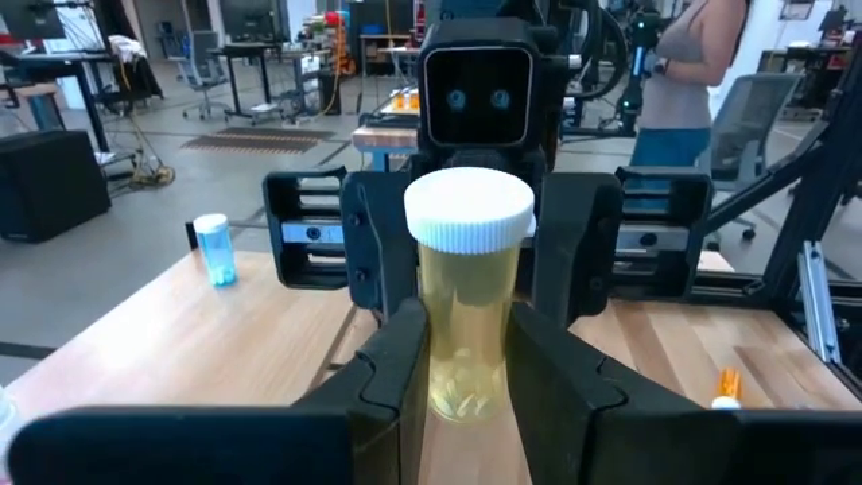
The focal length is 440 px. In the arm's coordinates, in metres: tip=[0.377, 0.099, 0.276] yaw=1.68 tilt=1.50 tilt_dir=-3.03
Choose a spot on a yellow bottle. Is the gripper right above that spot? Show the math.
Yellow bottle: pixel (468, 204)
Spot straight below the gripper: (474, 322)
Offset right in the picture ≈ -0.003 m
Offset up in the picture ≈ -0.011 m (measured parallel to the ground, though from here the point appears above the landing spot)
Picture right, in the arm's axes = (cos(yaw), sin(yaw)) = (cos(1.68), sin(1.68)) = (-0.109, 0.994)
Picture up, in the arm's axes = (-sin(yaw), cos(yaw)) = (-0.994, -0.109)
Move = offset right × picture right + offset up × picture up = -0.003 × (-0.109, 0.994) + (-0.011) × (-0.994, -0.109) = (0.011, -0.002) m
Goal = tip + move = (0.377, 0.099) + (0.011, -0.002) = (0.388, 0.097) m
Distance to move = √(0.011² + (-0.002)²) = 0.011 m
Lined up (within 0.02 m)? 0.011 < 0.02, so yes
